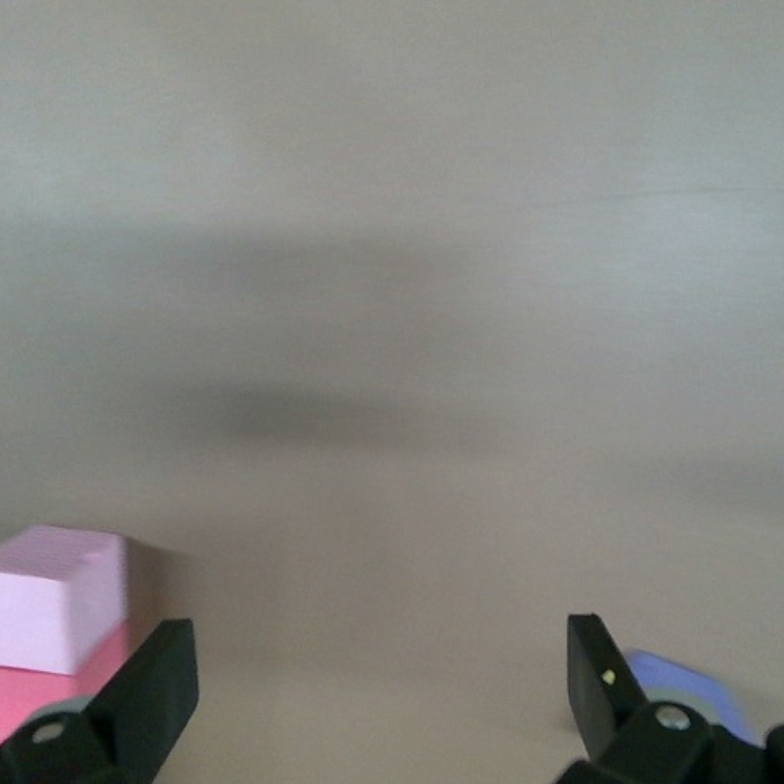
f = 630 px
**How far away along the pointing direction is the pink block at 46,592 from the gripper fingertips? I need it in cm.**
18.7 cm

**Compared with the jaws, is the pink block at 46,592 on the left or the right?**
left

